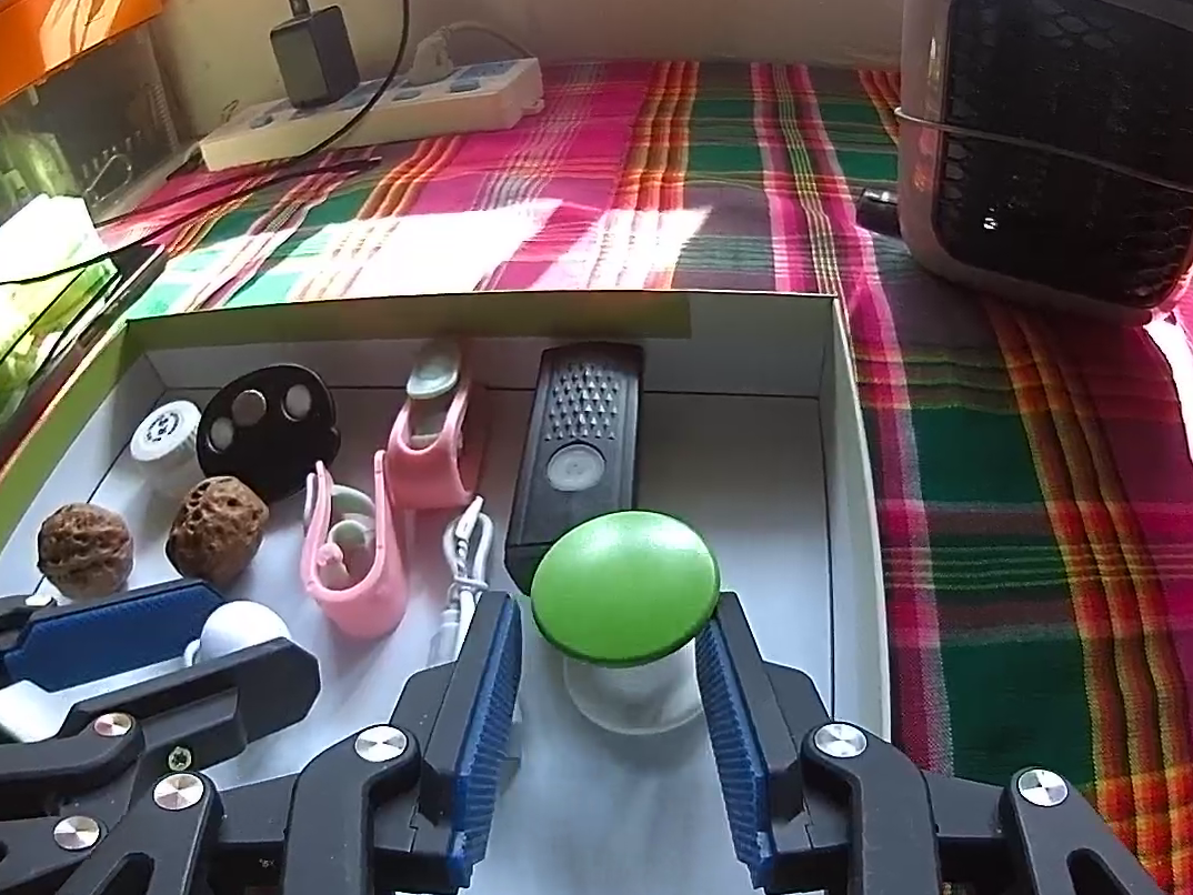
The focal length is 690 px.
[INFO] object width the green knob: 3.2 centimetres
[INFO] distance the plaid cloth at (1171, 575) to the small grey fan heater at (1065, 109): 13.7 centimetres
[INFO] the plaid cloth depth: 13.1 centimetres
